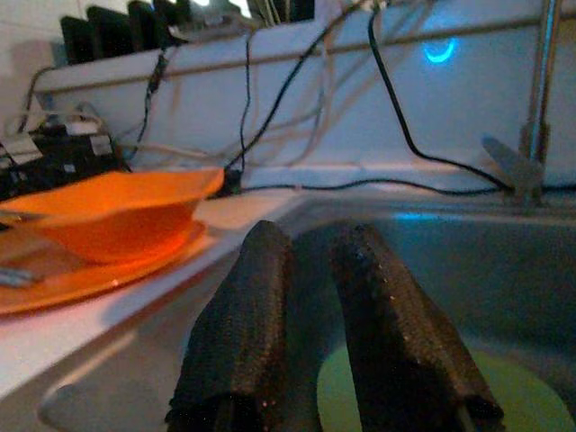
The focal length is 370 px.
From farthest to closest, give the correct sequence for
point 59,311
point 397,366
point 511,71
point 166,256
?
point 511,71 > point 166,256 > point 59,311 > point 397,366

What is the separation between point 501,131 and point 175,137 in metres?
0.51

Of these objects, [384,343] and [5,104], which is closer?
[384,343]

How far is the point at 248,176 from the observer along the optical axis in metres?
0.59

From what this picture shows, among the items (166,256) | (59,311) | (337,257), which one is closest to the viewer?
(337,257)

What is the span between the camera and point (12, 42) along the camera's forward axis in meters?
0.73

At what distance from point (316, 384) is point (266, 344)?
371mm

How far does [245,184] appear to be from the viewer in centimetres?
58.4

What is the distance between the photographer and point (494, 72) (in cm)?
42.3

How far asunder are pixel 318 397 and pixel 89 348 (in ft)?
0.82

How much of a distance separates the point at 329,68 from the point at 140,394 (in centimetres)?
44.4

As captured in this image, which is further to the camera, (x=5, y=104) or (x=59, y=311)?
(x=5, y=104)

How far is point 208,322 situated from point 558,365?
46.4 cm

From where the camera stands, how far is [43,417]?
0.16m

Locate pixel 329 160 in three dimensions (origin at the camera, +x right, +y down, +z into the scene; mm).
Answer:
(62, -71, 545)

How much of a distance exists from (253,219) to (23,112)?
2.076ft

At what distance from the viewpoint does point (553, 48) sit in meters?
0.36

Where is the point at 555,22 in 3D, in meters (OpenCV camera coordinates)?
(0.261, -0.179, 0.351)

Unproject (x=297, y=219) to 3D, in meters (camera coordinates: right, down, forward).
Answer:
(0.010, 0.014, 0.431)

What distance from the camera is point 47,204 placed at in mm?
355

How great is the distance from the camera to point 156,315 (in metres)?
0.24

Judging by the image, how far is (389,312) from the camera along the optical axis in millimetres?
66

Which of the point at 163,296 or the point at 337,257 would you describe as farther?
the point at 163,296
